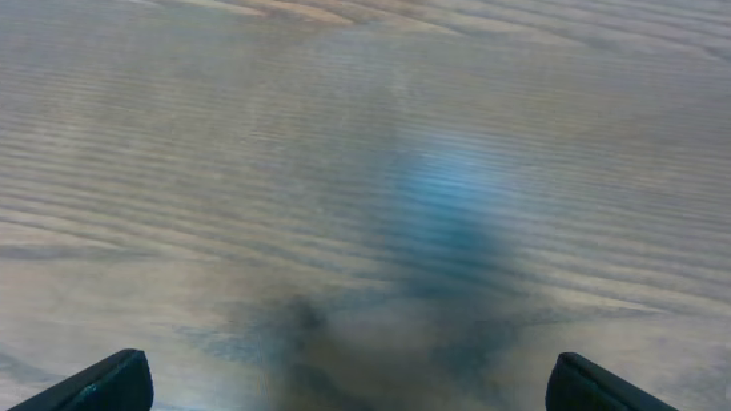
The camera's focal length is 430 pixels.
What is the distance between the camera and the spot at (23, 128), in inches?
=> Approximately 9.8 in.
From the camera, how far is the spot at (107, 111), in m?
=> Approximately 0.257 m.
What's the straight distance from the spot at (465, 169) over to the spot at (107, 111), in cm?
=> Approximately 21.7 cm.
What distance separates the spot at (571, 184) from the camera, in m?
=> Approximately 0.249 m.
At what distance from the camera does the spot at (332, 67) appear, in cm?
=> Approximately 28.1 cm.
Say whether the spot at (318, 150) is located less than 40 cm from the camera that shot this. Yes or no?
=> Yes.
